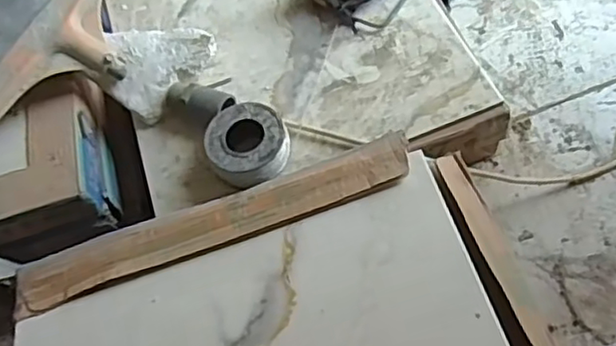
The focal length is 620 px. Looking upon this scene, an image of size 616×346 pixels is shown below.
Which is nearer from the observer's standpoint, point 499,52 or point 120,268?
point 120,268

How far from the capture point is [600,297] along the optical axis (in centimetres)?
68.6

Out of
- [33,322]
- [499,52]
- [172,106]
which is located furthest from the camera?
[499,52]

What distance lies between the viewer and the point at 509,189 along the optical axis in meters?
0.761

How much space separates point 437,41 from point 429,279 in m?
0.322

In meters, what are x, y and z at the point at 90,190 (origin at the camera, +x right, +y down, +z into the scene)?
(-0.223, 0.014, 0.680)

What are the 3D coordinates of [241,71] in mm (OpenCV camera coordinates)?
(-79, -126, 757)

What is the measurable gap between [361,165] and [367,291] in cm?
12.7

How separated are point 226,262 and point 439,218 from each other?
0.659ft

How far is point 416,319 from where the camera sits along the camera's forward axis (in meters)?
0.537

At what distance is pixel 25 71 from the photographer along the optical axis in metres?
0.669

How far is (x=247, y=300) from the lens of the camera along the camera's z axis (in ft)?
1.881

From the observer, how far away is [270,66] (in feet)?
2.485

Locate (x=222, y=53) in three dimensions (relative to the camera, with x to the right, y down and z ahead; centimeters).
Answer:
(-10.5, -15.2, 77.6)

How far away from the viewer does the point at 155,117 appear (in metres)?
0.733

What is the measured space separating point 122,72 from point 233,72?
12.7 centimetres

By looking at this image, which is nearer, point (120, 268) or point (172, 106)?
point (120, 268)

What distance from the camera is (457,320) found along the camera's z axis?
0.528 m

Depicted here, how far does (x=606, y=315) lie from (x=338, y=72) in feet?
1.315

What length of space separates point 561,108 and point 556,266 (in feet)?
0.729

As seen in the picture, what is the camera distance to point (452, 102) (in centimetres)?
69.7

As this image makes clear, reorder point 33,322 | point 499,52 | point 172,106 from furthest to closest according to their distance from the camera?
point 499,52 > point 172,106 > point 33,322
